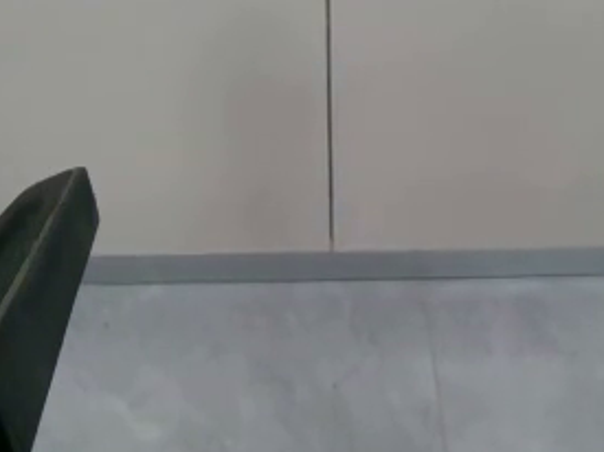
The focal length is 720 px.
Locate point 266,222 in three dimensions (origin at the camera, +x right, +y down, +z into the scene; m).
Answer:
(-0.043, -0.005, 0.864)

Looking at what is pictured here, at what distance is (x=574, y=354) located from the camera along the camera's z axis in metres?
0.922

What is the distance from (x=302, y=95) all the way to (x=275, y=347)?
37.5 cm

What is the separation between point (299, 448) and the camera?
2.798ft

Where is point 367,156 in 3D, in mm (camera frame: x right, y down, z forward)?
(72, -77, 787)

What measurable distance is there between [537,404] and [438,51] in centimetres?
46.0

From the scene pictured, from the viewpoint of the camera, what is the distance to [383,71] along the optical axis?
0.705 metres

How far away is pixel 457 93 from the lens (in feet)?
2.376

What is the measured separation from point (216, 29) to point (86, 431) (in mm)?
518

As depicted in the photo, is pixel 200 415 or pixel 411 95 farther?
pixel 200 415

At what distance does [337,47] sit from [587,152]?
308mm

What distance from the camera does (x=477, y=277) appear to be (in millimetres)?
1014

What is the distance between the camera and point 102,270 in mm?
1013

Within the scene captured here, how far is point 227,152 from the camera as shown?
0.785 m

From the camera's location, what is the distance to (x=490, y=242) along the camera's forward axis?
0.888 meters

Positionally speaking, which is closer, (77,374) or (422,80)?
(422,80)

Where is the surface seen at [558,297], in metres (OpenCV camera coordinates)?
(0.357, 0.099, 0.987)

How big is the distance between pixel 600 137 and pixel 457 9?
0.231 m

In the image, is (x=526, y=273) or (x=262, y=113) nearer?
(x=262, y=113)

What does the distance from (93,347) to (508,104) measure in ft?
2.037

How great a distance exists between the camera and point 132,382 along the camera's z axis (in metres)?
0.928
